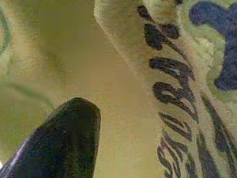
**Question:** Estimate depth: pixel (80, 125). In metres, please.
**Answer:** Relative to the camera, pixel (80, 125) sits at a depth of 0.082 m.

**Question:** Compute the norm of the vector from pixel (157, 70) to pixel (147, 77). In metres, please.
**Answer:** Taking depth into account, pixel (157, 70) and pixel (147, 77) are 0.005 m apart.

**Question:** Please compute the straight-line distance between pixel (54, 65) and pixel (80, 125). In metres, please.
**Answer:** Measured in 3D, the distance from pixel (54, 65) to pixel (80, 125) is 0.031 m.

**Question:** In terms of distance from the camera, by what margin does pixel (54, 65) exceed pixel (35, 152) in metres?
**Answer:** The range offset of pixel (54, 65) beyond pixel (35, 152) is 0.038 m.

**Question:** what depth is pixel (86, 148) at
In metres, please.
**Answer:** The distance between the lens and pixel (86, 148) is 0.086 m.

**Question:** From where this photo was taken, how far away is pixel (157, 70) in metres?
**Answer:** The scene depth at pixel (157, 70) is 0.078 m.

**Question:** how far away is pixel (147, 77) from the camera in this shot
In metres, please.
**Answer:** From where the picture was taken, pixel (147, 77) is about 0.082 m away.

